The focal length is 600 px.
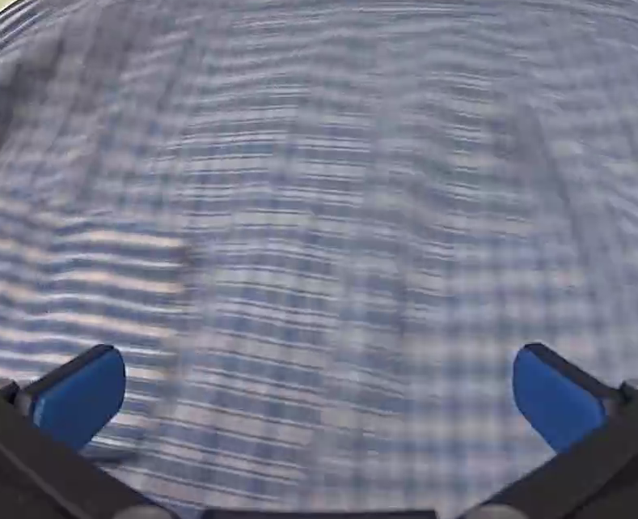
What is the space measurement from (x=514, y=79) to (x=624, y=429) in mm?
210

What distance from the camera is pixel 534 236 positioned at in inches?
8.57

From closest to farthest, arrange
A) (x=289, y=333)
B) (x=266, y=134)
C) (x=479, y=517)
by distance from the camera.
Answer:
(x=479, y=517) < (x=289, y=333) < (x=266, y=134)

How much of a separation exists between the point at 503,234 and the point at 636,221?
2.22 inches

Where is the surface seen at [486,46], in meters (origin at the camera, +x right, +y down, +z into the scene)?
(0.079, -0.099, 0.262)

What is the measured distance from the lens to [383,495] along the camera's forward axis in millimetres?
179

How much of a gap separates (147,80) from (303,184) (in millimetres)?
102

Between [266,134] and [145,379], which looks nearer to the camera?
[145,379]

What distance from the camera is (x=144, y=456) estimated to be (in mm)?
196

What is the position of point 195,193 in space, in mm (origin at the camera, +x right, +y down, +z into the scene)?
(-52, -27, 247)

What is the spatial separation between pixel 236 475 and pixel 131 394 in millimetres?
49

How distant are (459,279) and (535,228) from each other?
3.7 centimetres

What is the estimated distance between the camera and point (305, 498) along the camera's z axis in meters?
0.181

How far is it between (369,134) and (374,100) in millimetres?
18

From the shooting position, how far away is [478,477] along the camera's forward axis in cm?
17.9

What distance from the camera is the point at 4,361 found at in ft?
0.702

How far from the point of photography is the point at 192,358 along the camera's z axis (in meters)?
0.211

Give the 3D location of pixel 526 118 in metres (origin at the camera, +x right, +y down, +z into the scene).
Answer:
(0.088, -0.059, 0.241)

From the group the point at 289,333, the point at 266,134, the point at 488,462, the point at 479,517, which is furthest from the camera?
the point at 266,134

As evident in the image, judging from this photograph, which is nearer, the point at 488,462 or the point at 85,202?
the point at 488,462

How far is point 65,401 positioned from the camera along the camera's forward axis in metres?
0.098

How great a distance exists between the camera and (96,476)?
0.066 metres

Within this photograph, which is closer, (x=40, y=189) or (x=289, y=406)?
(x=289, y=406)
